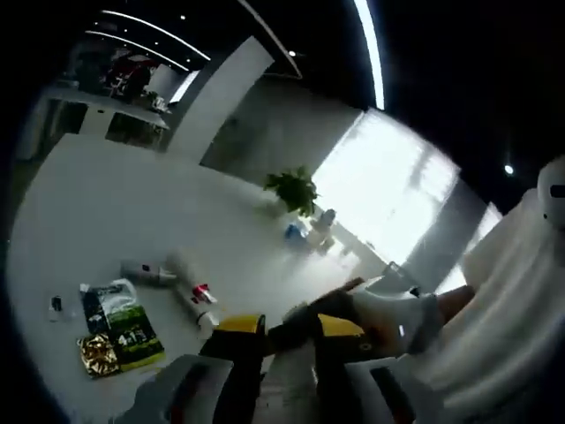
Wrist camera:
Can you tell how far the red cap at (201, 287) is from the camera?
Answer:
Approximately 12.8 inches.
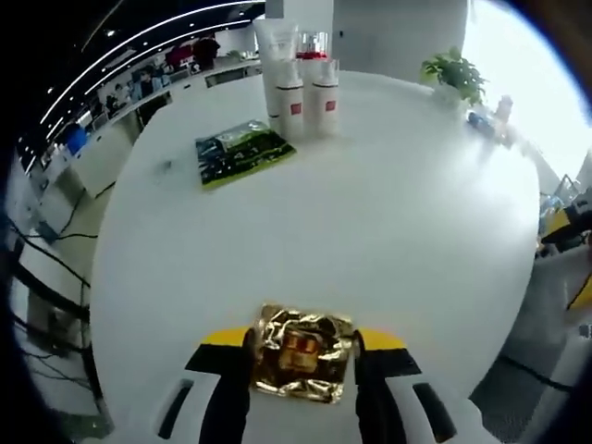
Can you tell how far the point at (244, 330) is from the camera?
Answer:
Approximately 3.7 inches.
